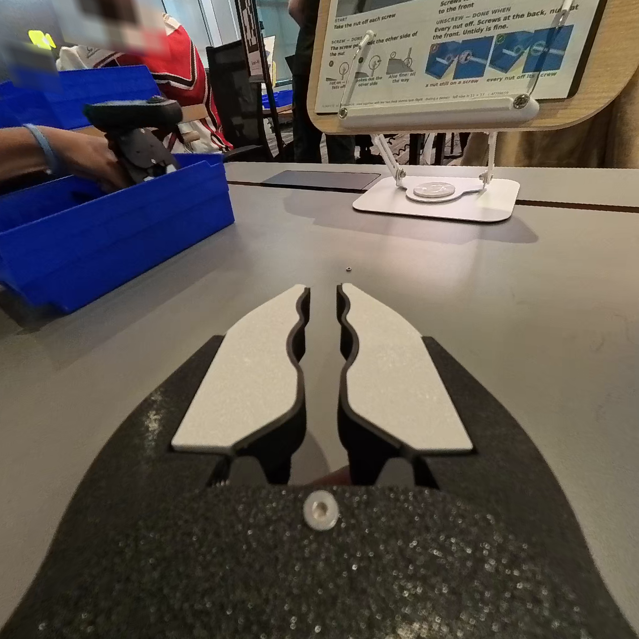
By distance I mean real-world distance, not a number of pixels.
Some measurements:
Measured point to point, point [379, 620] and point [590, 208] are 0.50m apart.
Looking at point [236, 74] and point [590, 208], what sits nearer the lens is point [590, 208].
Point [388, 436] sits 0.07m from the camera.
